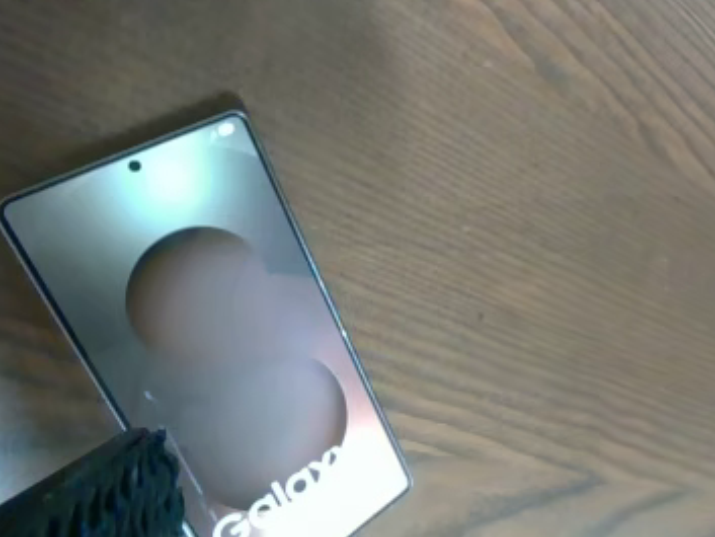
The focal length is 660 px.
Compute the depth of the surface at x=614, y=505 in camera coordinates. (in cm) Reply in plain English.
Measured from the camera, the surface at x=614, y=505 is 35.1 cm away.

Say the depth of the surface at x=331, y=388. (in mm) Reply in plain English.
The surface at x=331, y=388 has a depth from the camera of 250 mm.

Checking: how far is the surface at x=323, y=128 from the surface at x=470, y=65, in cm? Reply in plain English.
The vector from the surface at x=323, y=128 to the surface at x=470, y=65 has a length of 7.8 cm.

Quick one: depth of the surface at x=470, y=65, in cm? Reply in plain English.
The range from the camera to the surface at x=470, y=65 is 28.2 cm.

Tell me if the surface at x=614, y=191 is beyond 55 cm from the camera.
No.

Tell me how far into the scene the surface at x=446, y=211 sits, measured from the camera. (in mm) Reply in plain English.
Measured from the camera, the surface at x=446, y=211 is 281 mm away.

